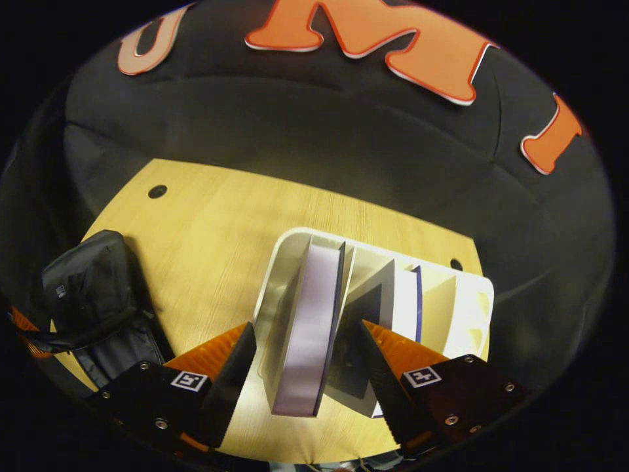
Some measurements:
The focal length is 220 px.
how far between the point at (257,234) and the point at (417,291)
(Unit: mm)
I get 337 millimeters.
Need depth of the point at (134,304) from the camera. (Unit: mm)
The depth is 209 millimeters.
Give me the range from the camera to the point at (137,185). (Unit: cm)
Looks like 43.9 centimeters.
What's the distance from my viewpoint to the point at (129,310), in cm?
19.6 centimeters, roughly.
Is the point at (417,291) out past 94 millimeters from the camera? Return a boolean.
True
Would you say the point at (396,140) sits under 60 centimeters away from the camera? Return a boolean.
True
